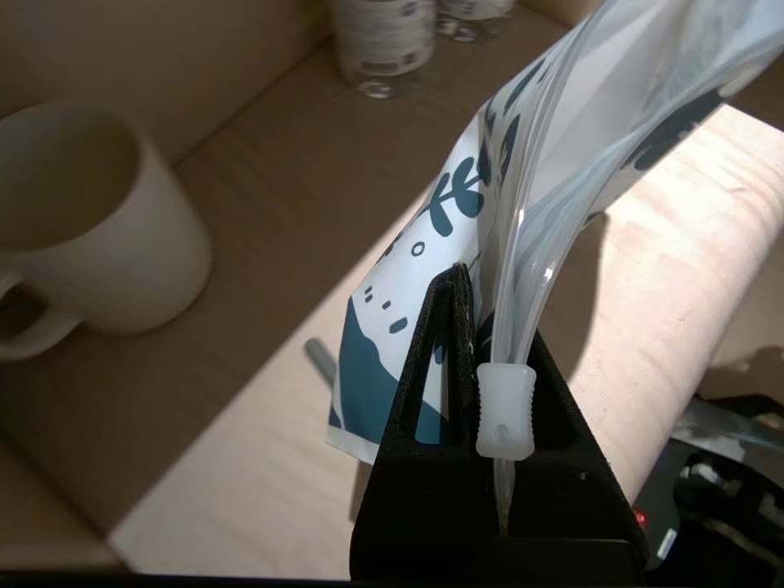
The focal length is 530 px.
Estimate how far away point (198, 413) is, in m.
0.290
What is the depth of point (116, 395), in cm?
29.3
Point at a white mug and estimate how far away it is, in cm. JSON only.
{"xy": [66, 207], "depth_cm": 27.8}
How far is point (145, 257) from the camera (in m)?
0.264
